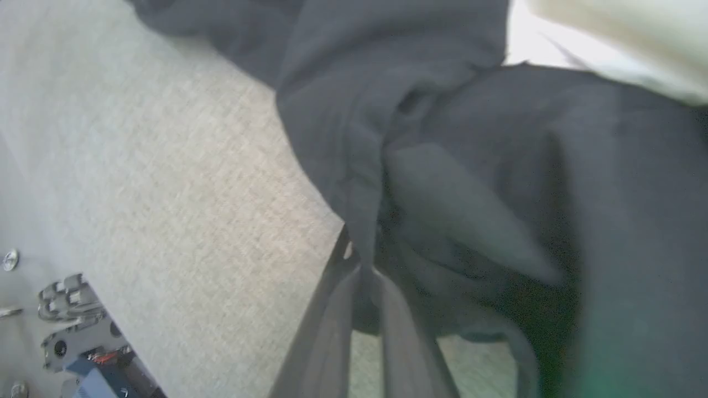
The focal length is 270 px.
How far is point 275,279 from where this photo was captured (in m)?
0.124

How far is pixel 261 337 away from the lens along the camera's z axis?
0.405 feet
